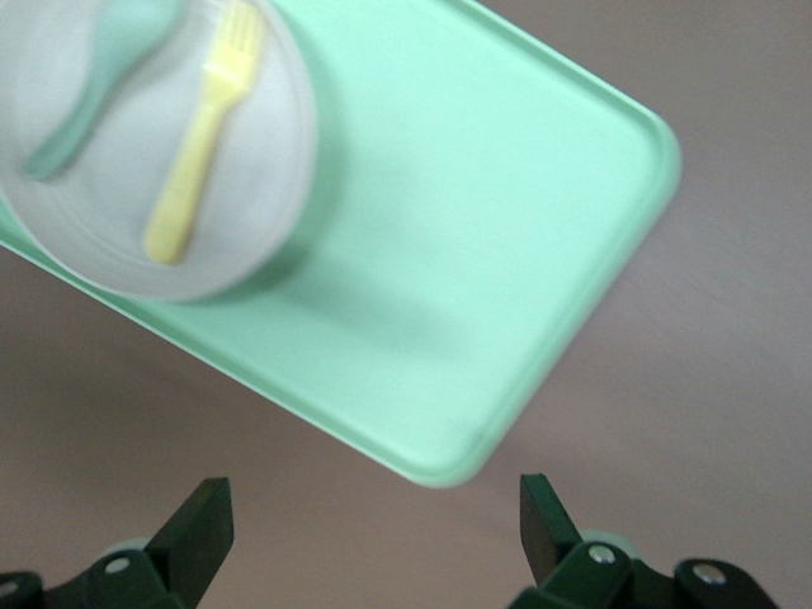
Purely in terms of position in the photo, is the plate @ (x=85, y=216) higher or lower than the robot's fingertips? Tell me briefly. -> The plate @ (x=85, y=216) is higher in the photo.
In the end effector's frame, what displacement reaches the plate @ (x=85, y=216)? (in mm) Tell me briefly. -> Go 198 mm left, 100 mm up and 167 mm forward.
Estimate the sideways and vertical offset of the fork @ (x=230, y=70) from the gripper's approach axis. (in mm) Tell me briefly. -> It's 93 mm left and 183 mm up.
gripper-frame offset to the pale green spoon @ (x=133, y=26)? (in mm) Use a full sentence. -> The gripper should go 139 mm left, 201 mm up and 129 mm forward.
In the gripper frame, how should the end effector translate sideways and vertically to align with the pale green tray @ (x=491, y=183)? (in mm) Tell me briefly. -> Go 62 mm right and 118 mm up.
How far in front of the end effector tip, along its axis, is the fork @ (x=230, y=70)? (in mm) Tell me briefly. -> 145 mm in the pointing direction.
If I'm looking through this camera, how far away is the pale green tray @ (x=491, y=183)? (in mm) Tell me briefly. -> It's roughly 295 mm from the lens.
